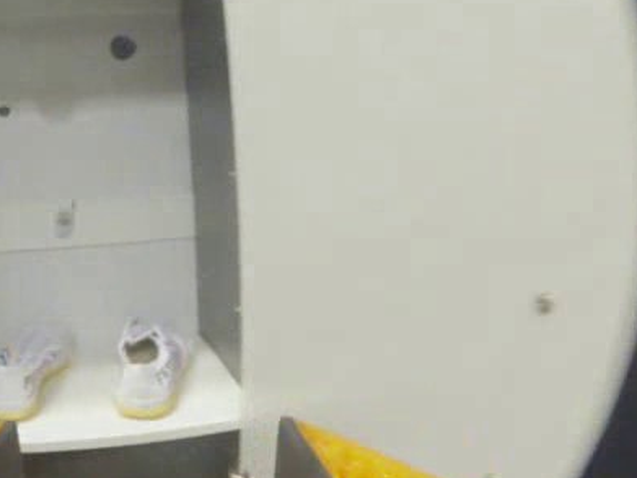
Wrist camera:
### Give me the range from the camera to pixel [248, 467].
approximately 19.6 in

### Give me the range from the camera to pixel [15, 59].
approximately 23.0 in

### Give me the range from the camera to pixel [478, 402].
approximately 9.3 in

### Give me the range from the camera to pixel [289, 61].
approximately 14.0 in

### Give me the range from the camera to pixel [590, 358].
approximately 7.2 in

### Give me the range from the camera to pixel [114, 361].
approximately 24.8 in

